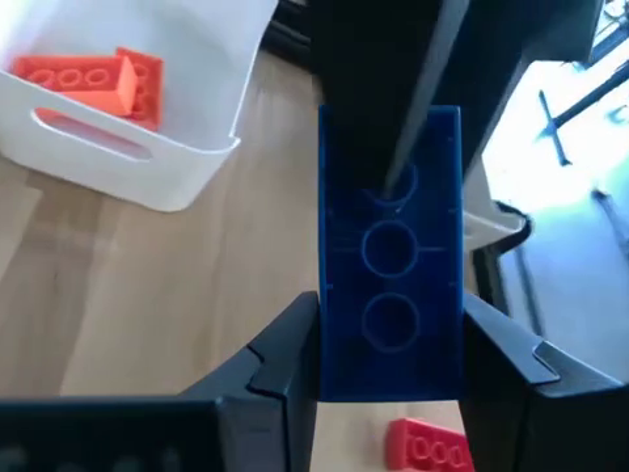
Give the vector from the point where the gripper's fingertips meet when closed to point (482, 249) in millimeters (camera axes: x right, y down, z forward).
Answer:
(157, -4, 320)

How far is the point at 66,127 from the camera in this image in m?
0.235

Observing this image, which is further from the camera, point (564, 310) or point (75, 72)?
point (564, 310)

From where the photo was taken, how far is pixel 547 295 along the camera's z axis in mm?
1970

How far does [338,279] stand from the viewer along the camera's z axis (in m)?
0.089

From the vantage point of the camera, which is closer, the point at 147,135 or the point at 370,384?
the point at 370,384

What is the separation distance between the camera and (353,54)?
0.257ft

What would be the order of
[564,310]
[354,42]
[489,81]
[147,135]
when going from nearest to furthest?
[354,42]
[489,81]
[147,135]
[564,310]

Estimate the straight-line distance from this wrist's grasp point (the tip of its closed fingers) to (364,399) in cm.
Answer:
2.7

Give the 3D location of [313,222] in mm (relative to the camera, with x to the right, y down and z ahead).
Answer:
(0, -11, 355)

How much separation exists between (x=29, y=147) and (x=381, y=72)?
0.243 m

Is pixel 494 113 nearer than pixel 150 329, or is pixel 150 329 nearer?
pixel 494 113

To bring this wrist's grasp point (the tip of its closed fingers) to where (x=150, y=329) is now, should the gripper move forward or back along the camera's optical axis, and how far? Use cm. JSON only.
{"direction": "forward", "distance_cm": 14.9}

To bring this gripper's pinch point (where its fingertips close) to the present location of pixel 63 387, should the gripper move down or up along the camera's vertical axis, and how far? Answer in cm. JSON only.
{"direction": "down", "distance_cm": 5.9}

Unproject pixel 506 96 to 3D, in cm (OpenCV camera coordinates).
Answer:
(4.8, -3.5, 10.3)

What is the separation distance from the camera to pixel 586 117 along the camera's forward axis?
10.103ft

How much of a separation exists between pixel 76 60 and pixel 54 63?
0.012 m

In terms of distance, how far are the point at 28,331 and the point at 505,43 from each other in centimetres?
25.4

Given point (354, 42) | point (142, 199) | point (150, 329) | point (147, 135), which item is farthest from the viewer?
point (142, 199)

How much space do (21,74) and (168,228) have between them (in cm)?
12.3

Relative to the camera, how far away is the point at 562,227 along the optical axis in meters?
2.352

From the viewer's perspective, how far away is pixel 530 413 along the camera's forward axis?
0.059 meters

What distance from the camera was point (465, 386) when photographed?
8.2 centimetres

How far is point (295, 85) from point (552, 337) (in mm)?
1889

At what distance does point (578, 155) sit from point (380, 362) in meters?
3.409

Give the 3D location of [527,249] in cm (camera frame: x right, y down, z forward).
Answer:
(107.9, 7.0, 207.5)

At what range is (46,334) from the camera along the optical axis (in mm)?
232
